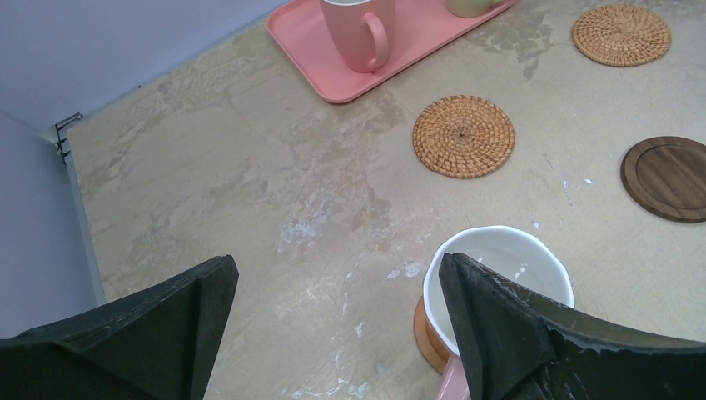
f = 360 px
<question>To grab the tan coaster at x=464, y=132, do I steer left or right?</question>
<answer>right</answer>
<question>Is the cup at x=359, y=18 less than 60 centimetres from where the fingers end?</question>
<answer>yes</answer>
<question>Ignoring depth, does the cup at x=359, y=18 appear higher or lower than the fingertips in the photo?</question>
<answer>higher</answer>
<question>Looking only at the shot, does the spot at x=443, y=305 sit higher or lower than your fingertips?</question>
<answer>lower</answer>
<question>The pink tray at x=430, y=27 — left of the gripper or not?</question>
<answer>no</answer>
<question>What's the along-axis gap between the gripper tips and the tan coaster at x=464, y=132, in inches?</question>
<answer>around 9.3 inches</answer>
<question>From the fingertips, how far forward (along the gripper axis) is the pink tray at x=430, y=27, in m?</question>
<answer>around 0.407 metres</answer>
